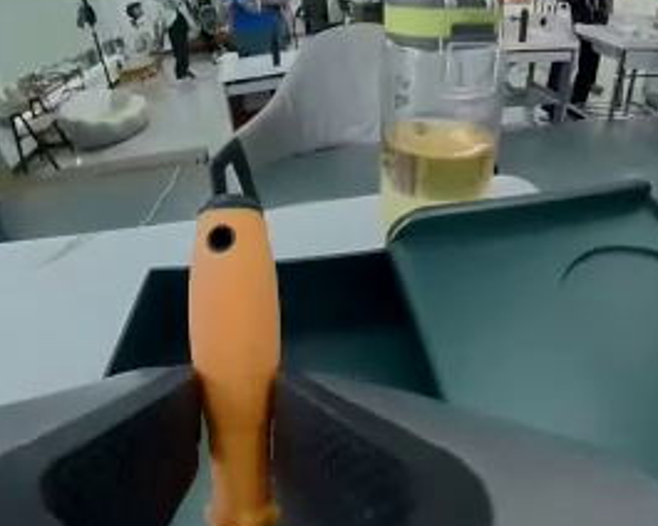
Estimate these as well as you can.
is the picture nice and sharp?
no, it's a bit soft and blurry
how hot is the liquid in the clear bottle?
can't tell from a photo
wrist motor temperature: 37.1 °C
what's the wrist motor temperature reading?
the wrist motor is reading 37.1 °C.
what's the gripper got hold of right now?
it's holding a tool by its orange handle.
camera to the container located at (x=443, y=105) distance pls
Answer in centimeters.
Roughly 17.0 cm from the viewpoint.
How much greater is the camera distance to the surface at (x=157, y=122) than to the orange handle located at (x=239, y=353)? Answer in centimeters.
The surface at (x=157, y=122) sits 314.0 cm further back.
